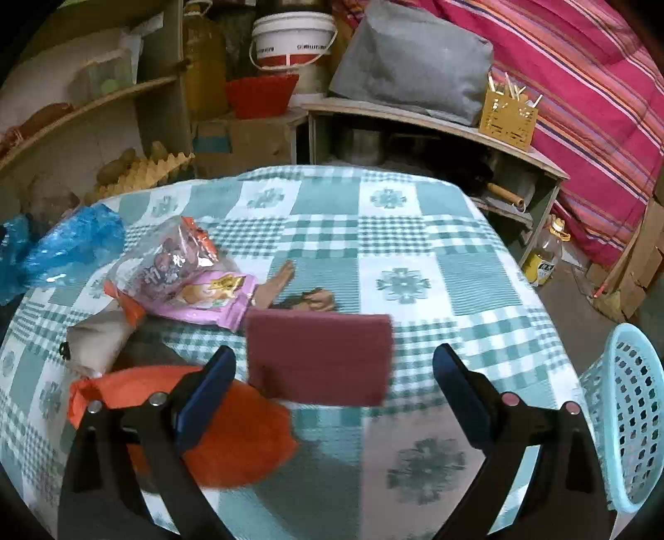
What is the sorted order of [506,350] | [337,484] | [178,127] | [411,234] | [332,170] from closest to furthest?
[337,484]
[506,350]
[411,234]
[332,170]
[178,127]

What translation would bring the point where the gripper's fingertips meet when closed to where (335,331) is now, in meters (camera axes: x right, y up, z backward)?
(0.000, 0.005, -0.004)

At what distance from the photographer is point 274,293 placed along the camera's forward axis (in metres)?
0.153

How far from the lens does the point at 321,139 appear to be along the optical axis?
2.230 ft

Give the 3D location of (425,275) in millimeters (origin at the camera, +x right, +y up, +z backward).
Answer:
(84, -3, -223)

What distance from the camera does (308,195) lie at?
313 mm

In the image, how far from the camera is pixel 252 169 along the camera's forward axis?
618mm

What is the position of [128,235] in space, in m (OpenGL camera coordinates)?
(-0.275, 0.050, -0.261)

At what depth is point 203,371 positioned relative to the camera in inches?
3.27

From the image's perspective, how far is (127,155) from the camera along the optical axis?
0.542 m

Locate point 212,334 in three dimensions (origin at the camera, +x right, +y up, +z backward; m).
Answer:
(-0.090, -0.046, -0.172)

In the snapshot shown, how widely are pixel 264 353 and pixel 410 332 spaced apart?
106 mm

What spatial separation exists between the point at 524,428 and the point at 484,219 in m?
0.317

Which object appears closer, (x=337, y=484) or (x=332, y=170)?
(x=337, y=484)

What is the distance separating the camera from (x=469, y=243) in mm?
257

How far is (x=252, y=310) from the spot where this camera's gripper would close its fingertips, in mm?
49

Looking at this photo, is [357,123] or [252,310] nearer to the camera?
[252,310]

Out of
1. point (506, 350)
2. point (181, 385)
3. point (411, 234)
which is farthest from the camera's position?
point (411, 234)

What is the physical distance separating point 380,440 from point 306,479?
0.161 feet

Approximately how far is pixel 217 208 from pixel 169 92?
56.8 cm

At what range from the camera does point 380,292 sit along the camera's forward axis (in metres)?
0.207

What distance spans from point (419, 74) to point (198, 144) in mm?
657

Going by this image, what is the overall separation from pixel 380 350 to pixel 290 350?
0.162 feet

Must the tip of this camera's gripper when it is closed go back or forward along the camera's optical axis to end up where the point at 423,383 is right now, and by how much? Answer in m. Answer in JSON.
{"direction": "forward", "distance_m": 0.021}

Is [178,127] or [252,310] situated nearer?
[252,310]

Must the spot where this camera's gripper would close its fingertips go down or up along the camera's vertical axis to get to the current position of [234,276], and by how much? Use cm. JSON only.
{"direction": "up", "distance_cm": 3.3}

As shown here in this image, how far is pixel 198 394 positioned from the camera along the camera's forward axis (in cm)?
7.1
